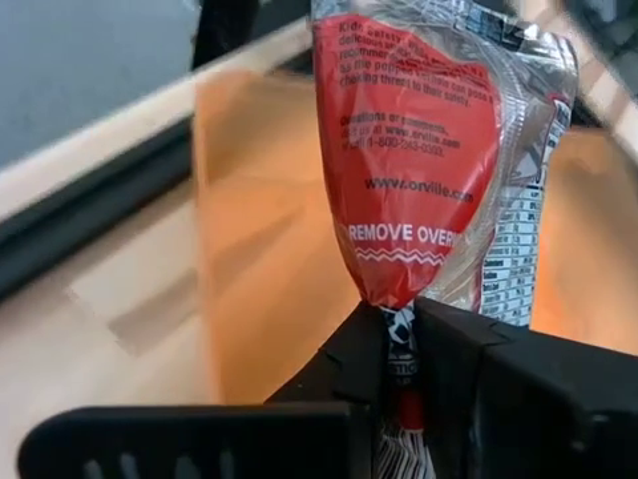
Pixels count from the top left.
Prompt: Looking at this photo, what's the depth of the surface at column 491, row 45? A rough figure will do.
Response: The surface at column 491, row 45 has a depth from the camera of 0.12 metres.

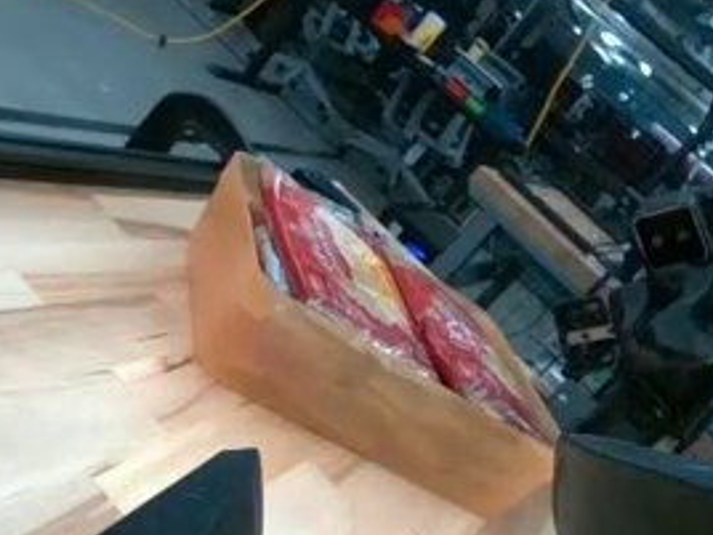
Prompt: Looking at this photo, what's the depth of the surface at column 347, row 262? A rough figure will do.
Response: The surface at column 347, row 262 has a depth from the camera of 0.57 metres.

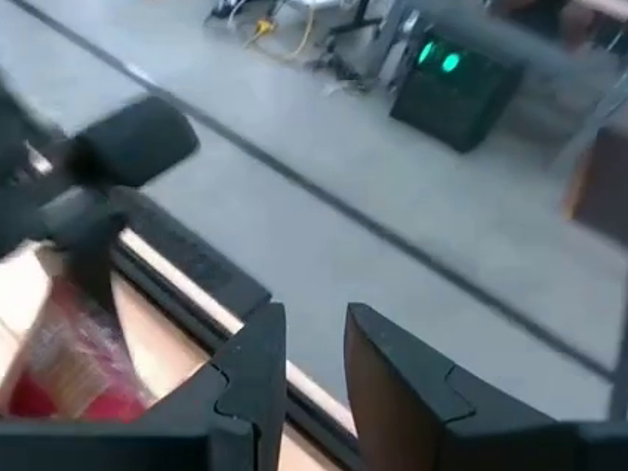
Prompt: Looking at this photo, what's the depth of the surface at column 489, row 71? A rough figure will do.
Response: The surface at column 489, row 71 has a depth from the camera of 2.04 metres.

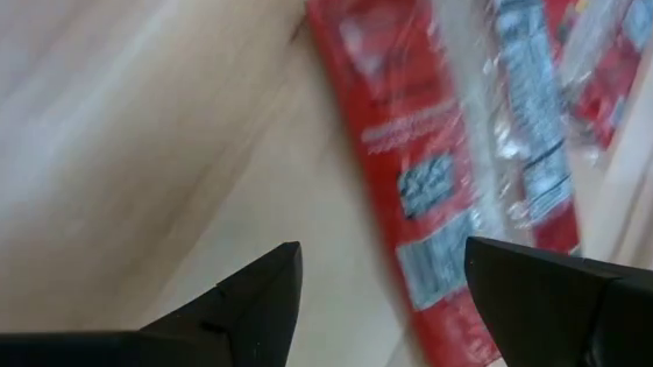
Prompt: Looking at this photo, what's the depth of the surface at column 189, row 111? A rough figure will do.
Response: The surface at column 189, row 111 has a depth from the camera of 0.13 metres.

